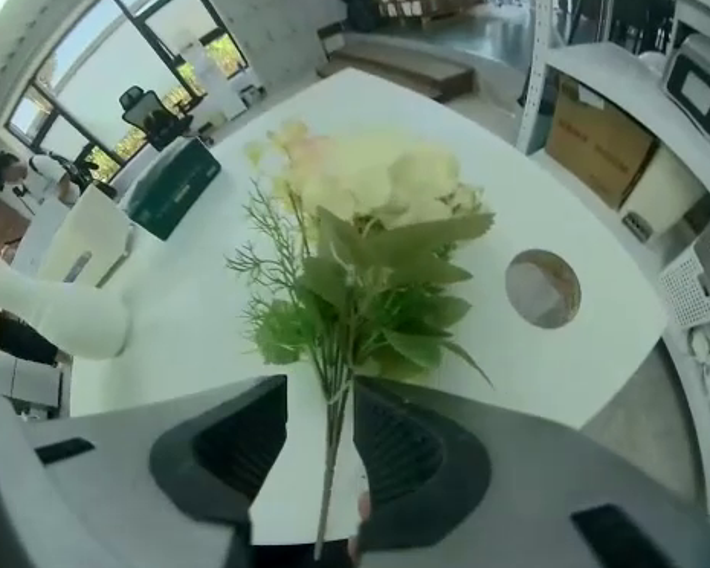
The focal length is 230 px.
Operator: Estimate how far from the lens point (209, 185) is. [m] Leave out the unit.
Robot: 0.31
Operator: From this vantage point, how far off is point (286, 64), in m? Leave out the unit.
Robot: 1.98
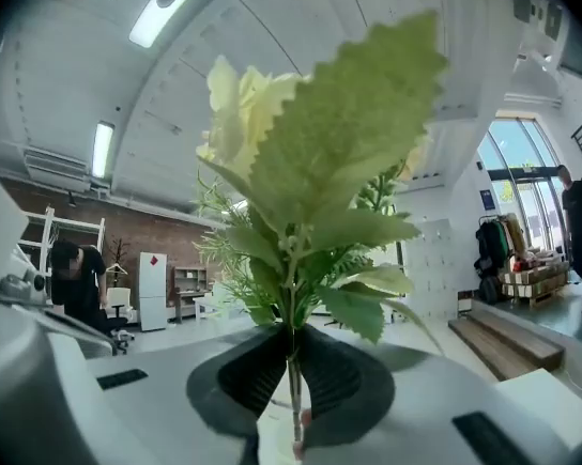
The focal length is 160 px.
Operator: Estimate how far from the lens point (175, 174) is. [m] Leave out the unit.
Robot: 2.54
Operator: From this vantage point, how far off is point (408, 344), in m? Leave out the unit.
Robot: 1.52
